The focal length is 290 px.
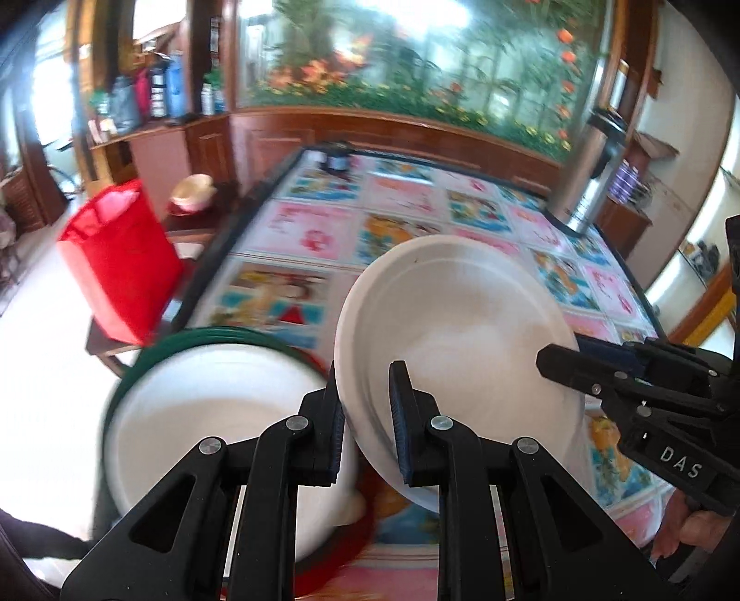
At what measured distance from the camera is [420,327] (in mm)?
142

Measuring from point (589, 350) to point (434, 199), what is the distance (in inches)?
17.09

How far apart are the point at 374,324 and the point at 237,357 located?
104mm

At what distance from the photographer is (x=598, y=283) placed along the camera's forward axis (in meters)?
0.411

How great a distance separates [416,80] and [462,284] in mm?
1293

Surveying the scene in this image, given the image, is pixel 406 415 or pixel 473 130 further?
pixel 473 130

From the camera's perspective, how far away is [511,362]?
0.145m

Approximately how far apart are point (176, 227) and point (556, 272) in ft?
3.465

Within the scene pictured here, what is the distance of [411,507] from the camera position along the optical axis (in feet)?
0.590

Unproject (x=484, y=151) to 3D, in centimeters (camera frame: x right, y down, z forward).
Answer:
(54.3, -69.8, 110.9)

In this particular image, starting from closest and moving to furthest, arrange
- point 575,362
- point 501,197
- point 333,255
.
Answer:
1. point 575,362
2. point 333,255
3. point 501,197

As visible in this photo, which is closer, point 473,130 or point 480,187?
point 480,187

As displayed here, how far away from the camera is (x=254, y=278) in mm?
320

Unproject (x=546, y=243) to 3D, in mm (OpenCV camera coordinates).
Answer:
(348, -115, 465)

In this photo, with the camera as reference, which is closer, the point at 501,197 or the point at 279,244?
the point at 279,244

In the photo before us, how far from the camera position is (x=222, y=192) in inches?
37.07

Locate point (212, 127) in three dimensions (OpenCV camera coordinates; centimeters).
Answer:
(-72.9, -83.0, 101.7)

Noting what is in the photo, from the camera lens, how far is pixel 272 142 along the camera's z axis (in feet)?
3.799

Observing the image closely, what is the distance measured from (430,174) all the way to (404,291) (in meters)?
0.536

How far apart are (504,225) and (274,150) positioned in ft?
3.815

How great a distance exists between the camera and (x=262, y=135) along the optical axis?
113.0 centimetres

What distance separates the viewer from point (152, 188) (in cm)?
114.1

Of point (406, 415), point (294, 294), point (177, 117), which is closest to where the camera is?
point (406, 415)
